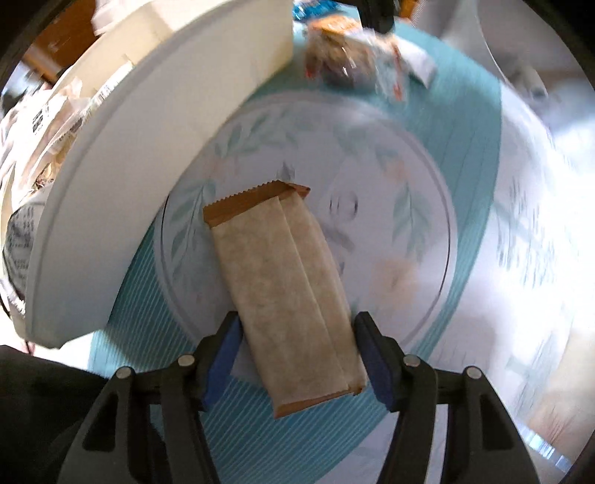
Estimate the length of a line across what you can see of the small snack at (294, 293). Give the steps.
Real size ≈ 5.8 cm
Opposite edges: (239, 313), (339, 278)
Apparent size = √((339 - 239)² + (313 - 278)²) = 106 px
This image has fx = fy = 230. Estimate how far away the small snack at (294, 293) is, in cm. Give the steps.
Distance = focal length · real size / apparent size = 230 · 5.8 / 106 = 12.6 cm
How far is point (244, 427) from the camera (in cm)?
12.9
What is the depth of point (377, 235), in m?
0.14
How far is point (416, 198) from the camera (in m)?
0.14
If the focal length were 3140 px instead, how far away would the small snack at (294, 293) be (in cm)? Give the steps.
Distance = focal length · real size / apparent size = 3140 · 5.8 / 106 = 171.8 cm
